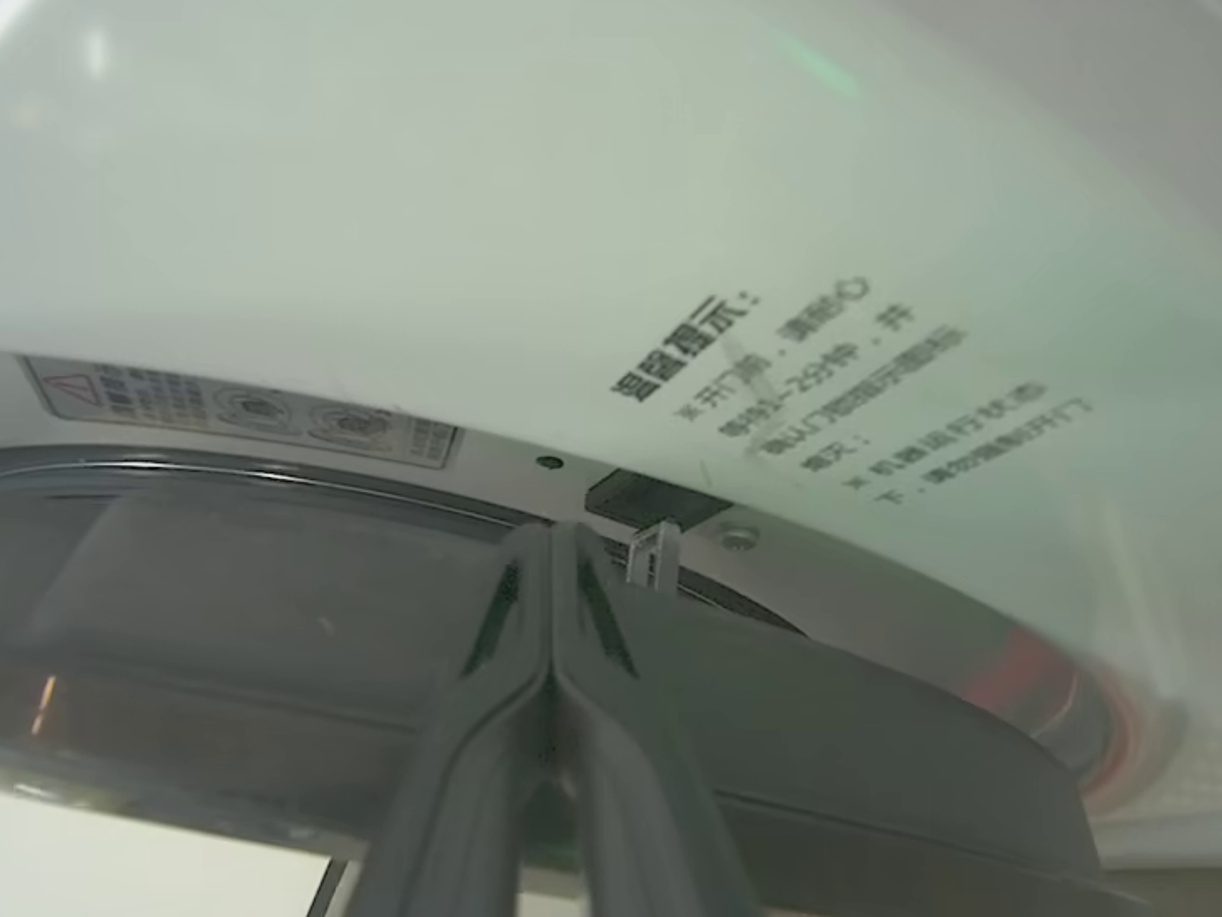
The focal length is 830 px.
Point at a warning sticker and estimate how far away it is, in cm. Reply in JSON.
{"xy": [101, 393], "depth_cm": 15.0}
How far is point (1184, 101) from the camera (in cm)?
7.4
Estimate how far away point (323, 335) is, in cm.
9.6
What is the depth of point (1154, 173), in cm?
7.2
